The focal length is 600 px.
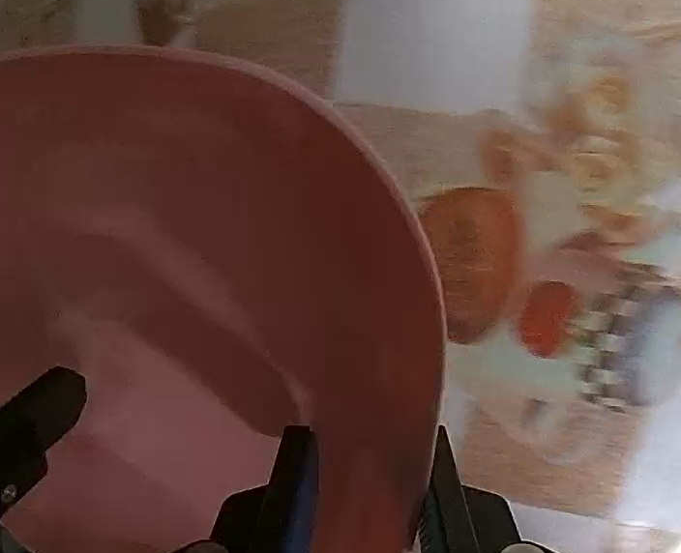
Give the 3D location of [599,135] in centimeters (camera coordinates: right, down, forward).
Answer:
(9.1, -5.0, 19.3)

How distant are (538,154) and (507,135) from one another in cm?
1.3

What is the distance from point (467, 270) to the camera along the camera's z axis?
0.222 metres

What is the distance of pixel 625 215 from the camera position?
0.637 ft

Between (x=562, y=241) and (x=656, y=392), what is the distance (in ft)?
0.222

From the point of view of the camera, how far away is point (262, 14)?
0.778ft

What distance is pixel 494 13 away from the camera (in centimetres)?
20.0

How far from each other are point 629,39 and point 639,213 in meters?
0.062

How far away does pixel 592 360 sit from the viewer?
0.207 meters

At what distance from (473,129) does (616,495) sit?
15.4 centimetres

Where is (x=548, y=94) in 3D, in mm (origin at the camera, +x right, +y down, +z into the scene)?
(74, -65, 198)

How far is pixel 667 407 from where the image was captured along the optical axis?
0.197 metres

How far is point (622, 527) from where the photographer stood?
0.210 m

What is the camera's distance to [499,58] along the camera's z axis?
0.203m

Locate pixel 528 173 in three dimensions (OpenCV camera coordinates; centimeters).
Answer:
(6.8, -3.7, 20.6)

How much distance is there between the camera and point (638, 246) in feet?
0.636
